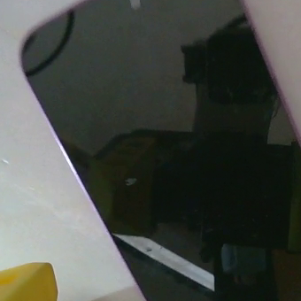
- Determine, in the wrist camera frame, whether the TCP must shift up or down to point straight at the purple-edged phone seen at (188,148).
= up
